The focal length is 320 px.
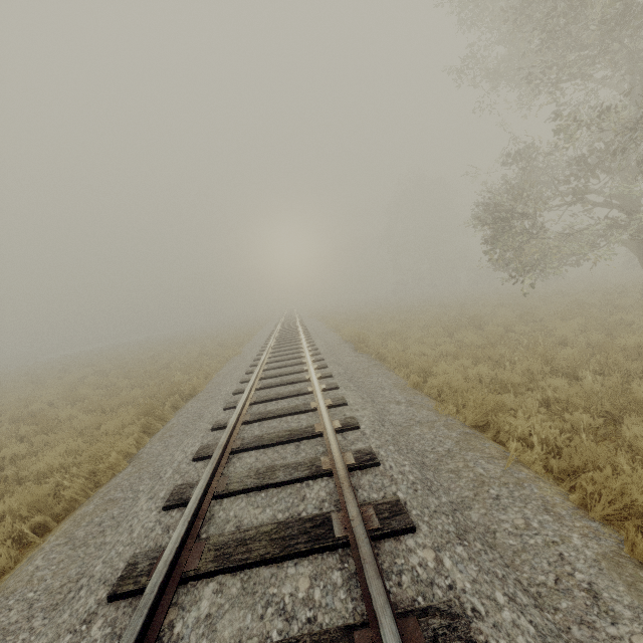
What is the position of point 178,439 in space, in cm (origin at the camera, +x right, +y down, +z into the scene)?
(-268, 221, 601)

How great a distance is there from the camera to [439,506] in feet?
9.91

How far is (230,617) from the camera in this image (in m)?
2.22

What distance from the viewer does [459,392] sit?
6.10 meters

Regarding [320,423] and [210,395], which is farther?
[210,395]

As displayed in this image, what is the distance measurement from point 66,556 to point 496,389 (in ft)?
24.1

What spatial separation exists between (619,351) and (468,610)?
825cm

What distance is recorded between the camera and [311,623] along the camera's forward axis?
209 cm

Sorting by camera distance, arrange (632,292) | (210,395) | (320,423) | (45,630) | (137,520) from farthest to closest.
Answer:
1. (632,292)
2. (210,395)
3. (320,423)
4. (137,520)
5. (45,630)

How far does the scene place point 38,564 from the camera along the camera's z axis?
330 centimetres

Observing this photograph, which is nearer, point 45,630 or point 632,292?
point 45,630

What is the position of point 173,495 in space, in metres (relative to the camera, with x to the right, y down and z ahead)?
(-1.73, 2.04, 3.75)

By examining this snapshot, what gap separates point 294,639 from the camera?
1957 mm

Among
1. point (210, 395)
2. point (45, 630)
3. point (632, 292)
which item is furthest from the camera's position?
point (632, 292)

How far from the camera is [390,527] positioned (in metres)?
2.72

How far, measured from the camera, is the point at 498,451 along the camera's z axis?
13.6ft

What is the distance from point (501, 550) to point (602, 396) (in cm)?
432

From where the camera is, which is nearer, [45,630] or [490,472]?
[45,630]

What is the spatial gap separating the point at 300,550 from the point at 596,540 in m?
2.39

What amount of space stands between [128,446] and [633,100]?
66.5 feet

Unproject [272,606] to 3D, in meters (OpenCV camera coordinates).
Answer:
(-0.34, 2.00, 2.25)
